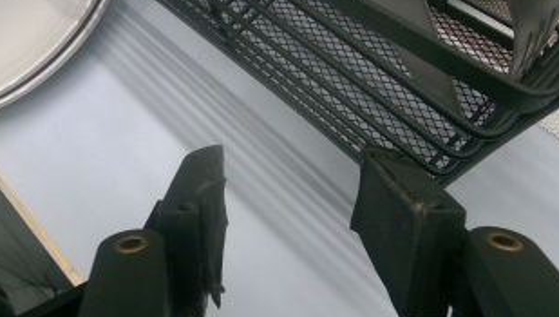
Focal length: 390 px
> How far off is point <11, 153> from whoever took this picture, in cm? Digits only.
21.9
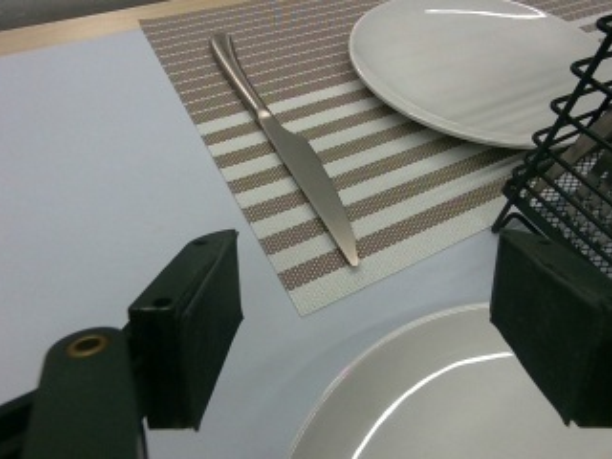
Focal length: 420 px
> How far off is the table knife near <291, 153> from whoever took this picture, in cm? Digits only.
24.9
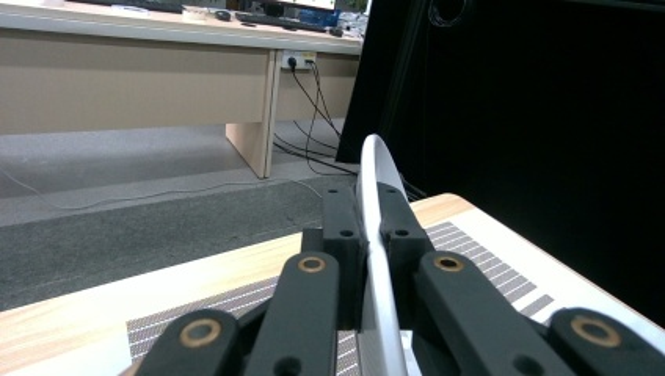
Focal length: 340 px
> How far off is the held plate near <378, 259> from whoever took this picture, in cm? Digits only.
8.1
